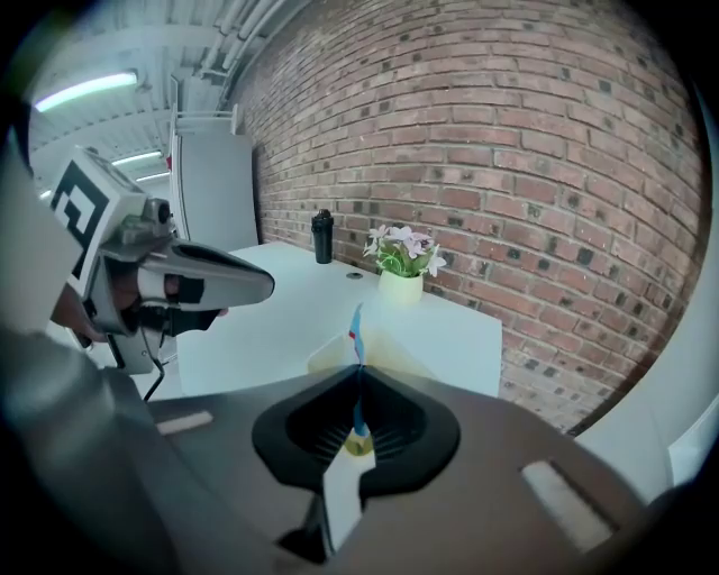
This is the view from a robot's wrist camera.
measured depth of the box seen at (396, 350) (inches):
12
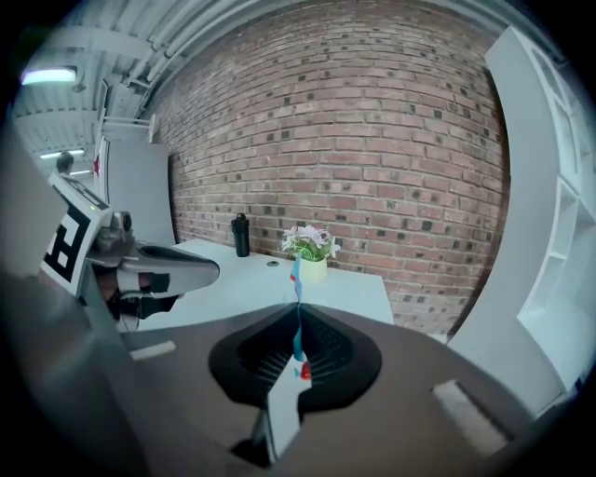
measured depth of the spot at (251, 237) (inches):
29
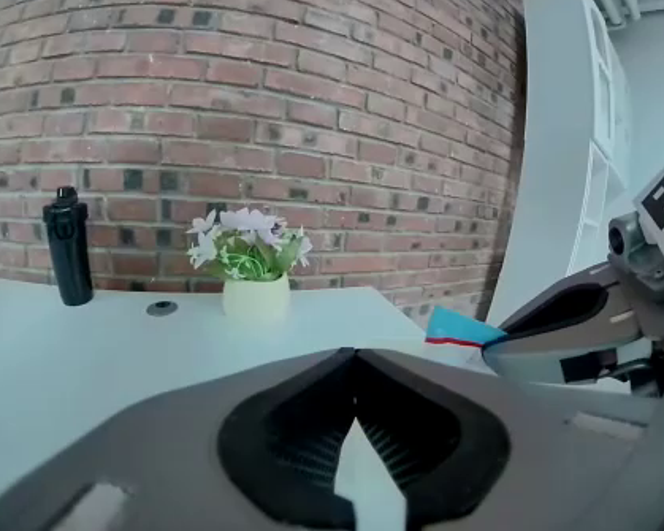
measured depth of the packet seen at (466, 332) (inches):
6
